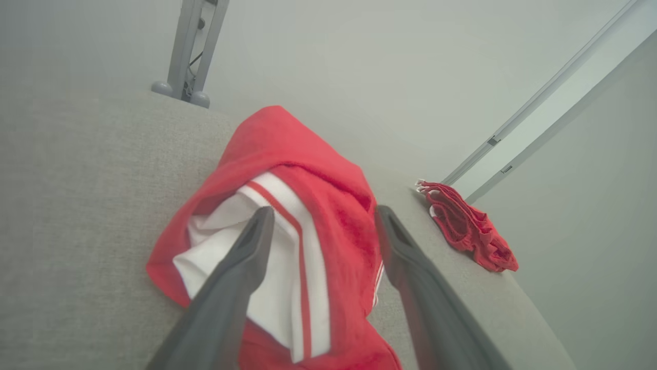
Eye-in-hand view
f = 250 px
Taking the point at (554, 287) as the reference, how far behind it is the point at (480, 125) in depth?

16.9 centimetres

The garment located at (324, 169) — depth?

13.5 centimetres

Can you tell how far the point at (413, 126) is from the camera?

82.6 centimetres

